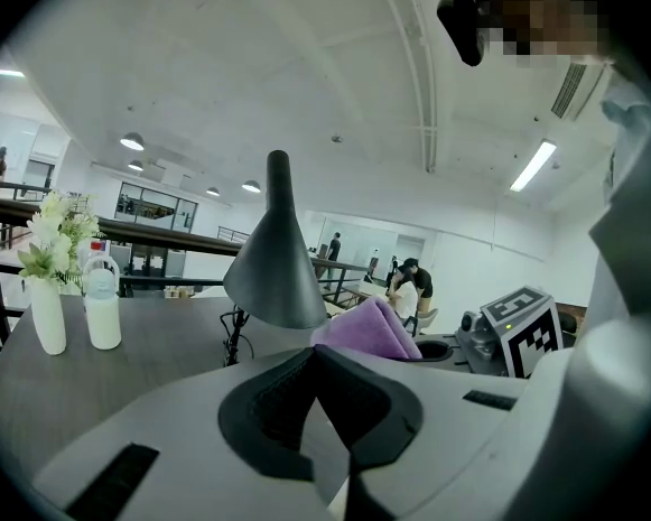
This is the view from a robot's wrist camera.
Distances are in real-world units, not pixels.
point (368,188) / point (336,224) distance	1.65 metres
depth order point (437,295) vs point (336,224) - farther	Point (336,224)
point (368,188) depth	3.58 metres
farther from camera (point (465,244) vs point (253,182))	Point (253,182)
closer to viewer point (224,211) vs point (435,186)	Point (435,186)
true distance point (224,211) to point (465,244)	7.77 metres
